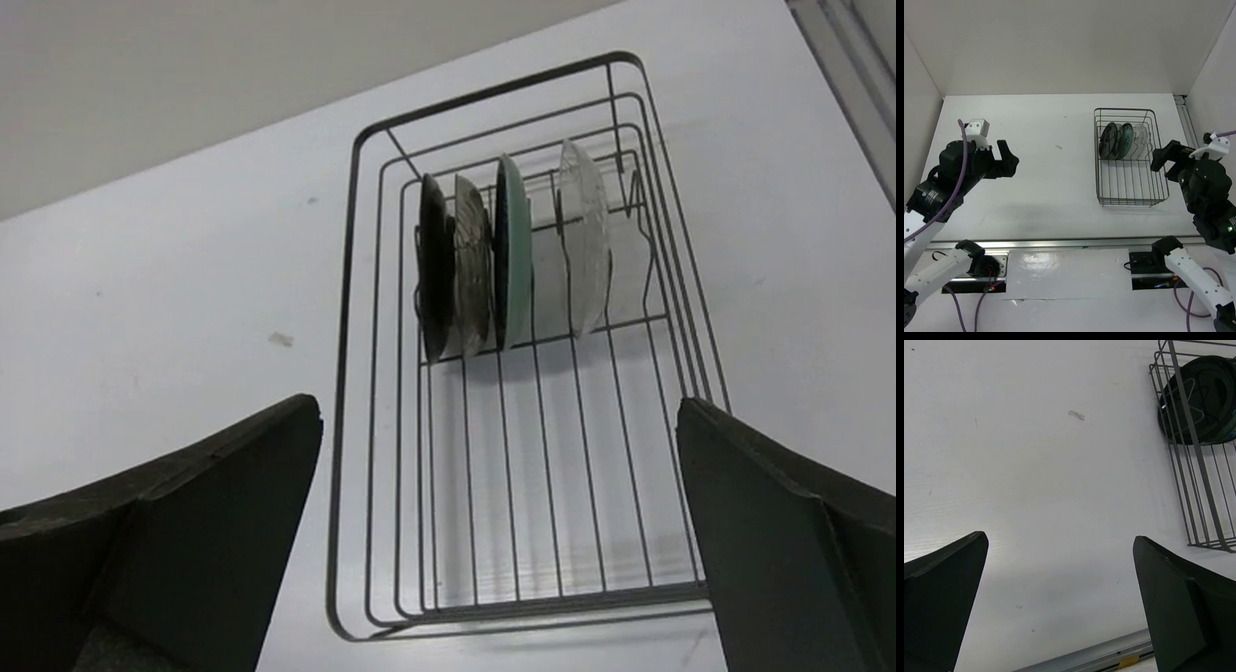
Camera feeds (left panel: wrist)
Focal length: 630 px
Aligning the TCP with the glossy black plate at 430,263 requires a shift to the left.
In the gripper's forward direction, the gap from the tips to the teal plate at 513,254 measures 9.2 inches.
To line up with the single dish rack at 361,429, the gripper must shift left.
